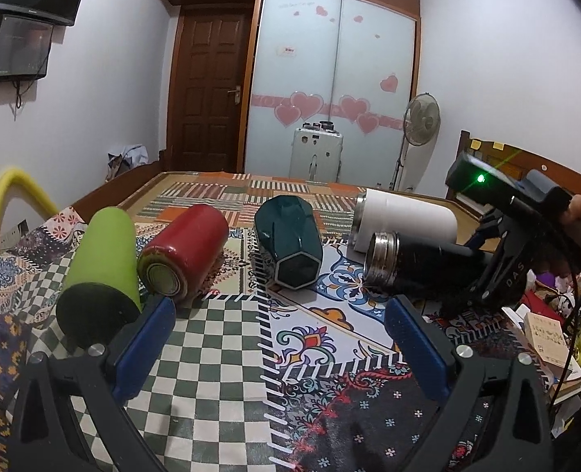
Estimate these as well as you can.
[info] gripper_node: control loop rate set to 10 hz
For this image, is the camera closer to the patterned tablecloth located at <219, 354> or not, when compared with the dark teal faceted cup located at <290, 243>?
Yes.
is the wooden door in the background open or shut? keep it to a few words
it's shut
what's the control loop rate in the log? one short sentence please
the control loop rate is 10 hz.
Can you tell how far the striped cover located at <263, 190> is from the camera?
Approximately 1139 millimetres.
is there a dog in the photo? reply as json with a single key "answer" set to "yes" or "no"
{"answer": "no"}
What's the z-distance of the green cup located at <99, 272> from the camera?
Approximately 128 millimetres.
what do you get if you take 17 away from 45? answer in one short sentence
45 minus 17 is 28.
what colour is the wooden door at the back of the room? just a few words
dark brown
